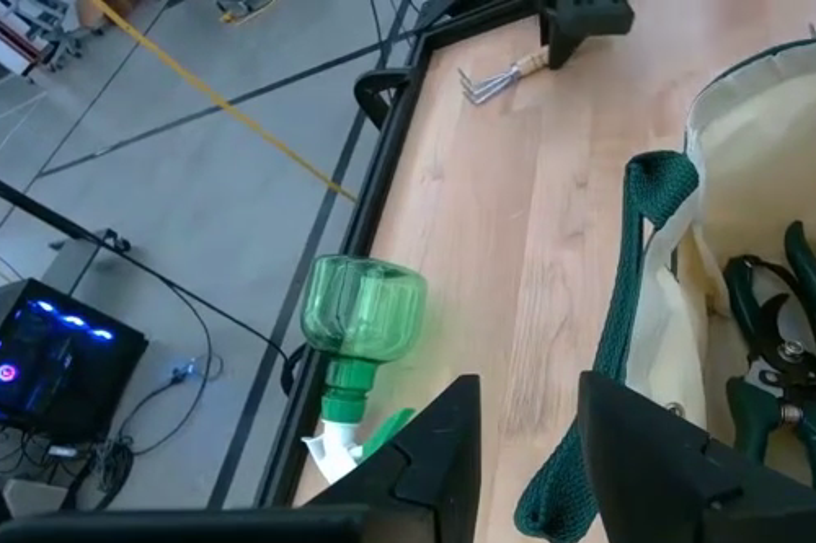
**Question:** If this photo were rotated 90 degrees clockwise, would the black pruning shears seen at (815, 367) be below or above the dark loop handle seen at (617, 326)?
**Answer:** below

**Question:** To carry something from the black pruning shears seen at (815, 367) over to the dark loop handle seen at (617, 326), which direction in the camera image does the arm travel, left or right?
**Answer:** left

